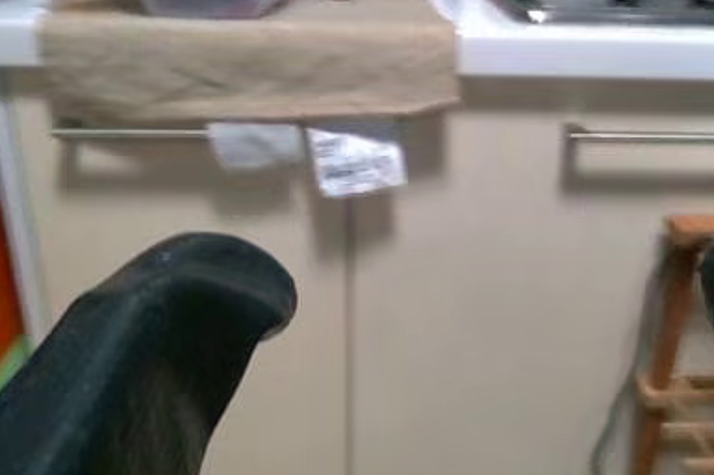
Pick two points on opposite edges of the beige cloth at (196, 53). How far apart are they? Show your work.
Real span ≈ 32.5 cm
Edges: (46, 59), (455, 44)
Span in the image = √((455 − 46)² + (59 − 44)²) = 409 px
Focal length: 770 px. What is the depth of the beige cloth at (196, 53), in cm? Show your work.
Distance = focal length × real span / span in the image = 770 × 32.5 / 409 = 61.2 cm
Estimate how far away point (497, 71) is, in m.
0.64
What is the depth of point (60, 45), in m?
0.60
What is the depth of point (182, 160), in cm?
65.9
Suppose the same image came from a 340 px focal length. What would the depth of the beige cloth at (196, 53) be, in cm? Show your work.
Distance = focal length × real span / span in the image = 340 × 32.5 / 409 = 27.0 cm
